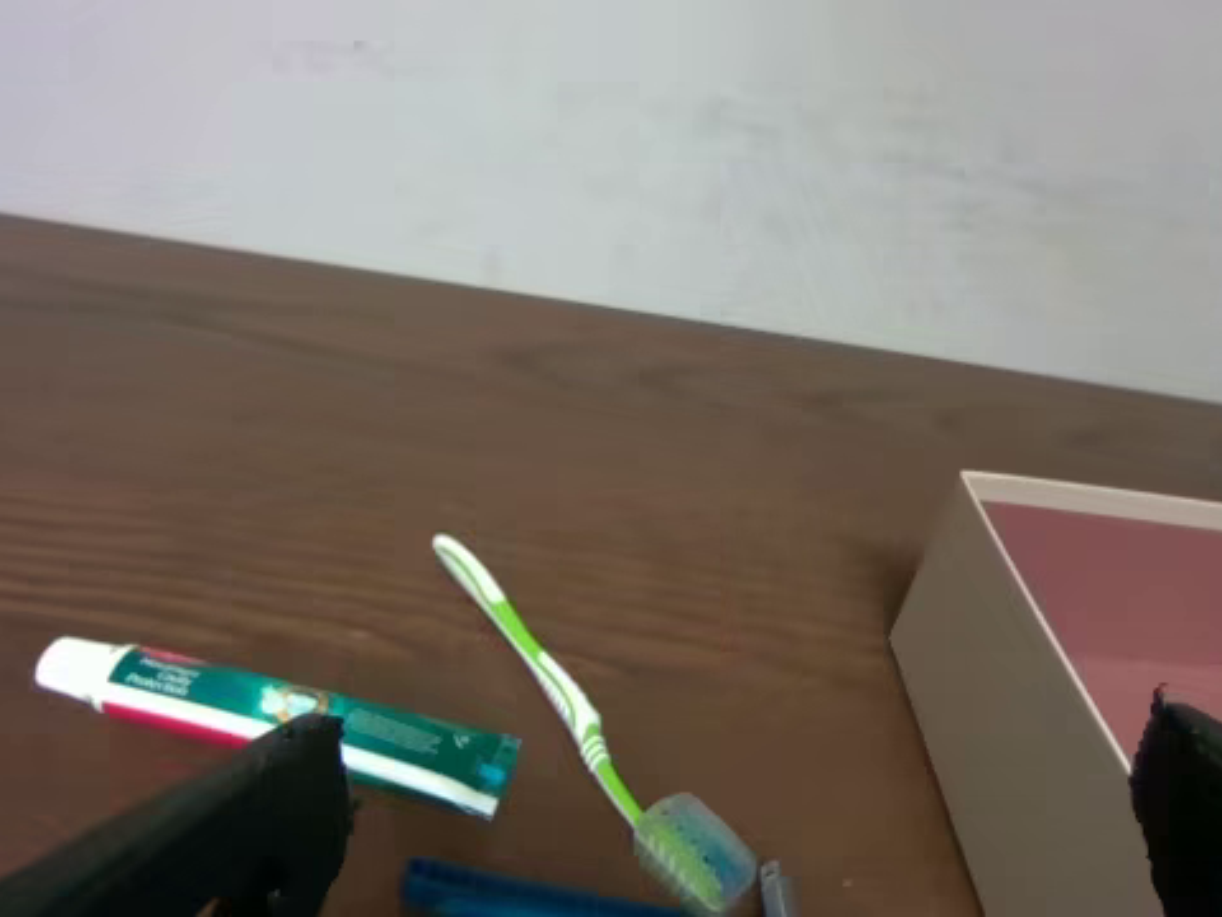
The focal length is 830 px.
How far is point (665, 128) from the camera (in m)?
0.542
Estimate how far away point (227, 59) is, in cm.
49.6
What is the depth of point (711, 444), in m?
0.477
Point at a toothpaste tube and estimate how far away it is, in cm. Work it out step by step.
Location: (174, 691)
Opposite edges: (40, 662), (504, 778)
Span in pixels = √((504 - 40)² + (778 - 662)²) = 478 px
Physical span ≈ 14.6 cm
Depth = focal length · physical span / span in pixels = 830 · 14.6 / 478 = 25.4 cm
